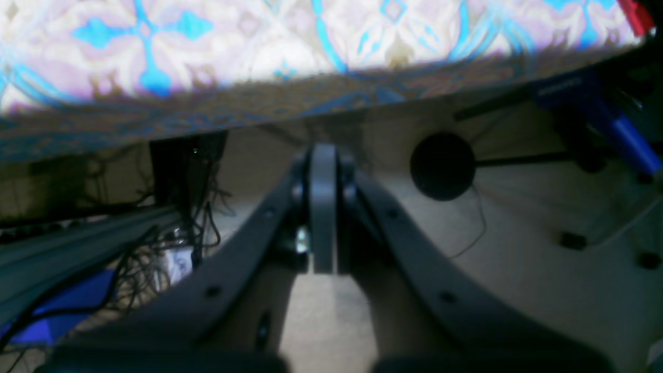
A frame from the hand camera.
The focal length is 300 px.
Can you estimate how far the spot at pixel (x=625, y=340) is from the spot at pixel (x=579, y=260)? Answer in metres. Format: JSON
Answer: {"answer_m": 0.391}
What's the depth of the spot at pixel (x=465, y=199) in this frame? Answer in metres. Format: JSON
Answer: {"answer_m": 0.976}
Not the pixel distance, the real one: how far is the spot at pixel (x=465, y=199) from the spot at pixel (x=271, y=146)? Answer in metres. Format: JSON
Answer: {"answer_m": 0.639}
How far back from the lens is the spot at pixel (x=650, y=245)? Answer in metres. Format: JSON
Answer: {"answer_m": 1.122}
